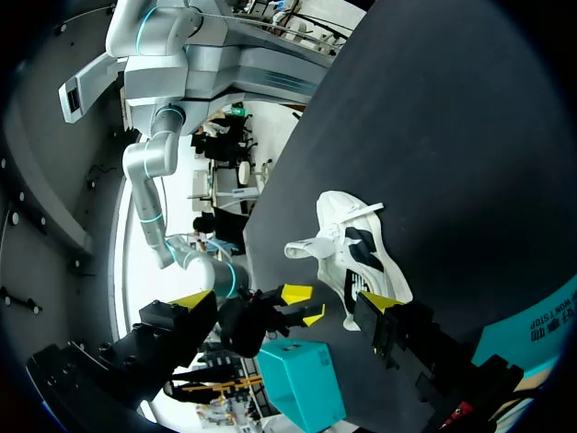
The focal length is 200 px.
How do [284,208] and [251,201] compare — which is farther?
[251,201]

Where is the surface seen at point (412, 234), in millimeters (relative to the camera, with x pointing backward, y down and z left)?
(-273, 28, -204)

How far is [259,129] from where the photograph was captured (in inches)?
131.24

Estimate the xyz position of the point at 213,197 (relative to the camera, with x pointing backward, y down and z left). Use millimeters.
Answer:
(-3232, -335, 1323)

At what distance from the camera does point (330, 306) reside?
1.523 feet

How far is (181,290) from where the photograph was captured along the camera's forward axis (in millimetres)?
2698

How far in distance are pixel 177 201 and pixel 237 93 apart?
3303 millimetres

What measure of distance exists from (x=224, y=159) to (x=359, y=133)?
337.4cm

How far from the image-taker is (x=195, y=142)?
350.7cm

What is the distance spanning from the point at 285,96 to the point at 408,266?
862 millimetres

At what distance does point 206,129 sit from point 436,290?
13.747 ft

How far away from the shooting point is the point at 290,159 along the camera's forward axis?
644 millimetres

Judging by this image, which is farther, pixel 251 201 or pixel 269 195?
pixel 251 201

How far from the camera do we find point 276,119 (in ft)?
8.662

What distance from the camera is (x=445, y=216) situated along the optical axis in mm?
218

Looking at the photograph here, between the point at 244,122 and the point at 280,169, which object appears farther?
the point at 244,122

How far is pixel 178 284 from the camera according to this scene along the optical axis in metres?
2.730

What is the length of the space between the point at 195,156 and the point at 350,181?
4523 mm

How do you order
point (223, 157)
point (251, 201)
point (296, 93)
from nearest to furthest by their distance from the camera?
1. point (296, 93)
2. point (223, 157)
3. point (251, 201)

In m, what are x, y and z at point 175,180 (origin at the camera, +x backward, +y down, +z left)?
(-3.557, -0.777, 2.377)

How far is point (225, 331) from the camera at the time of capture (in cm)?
25.5

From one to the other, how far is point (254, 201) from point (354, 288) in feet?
11.037

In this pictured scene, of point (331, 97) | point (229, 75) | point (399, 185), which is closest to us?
point (399, 185)
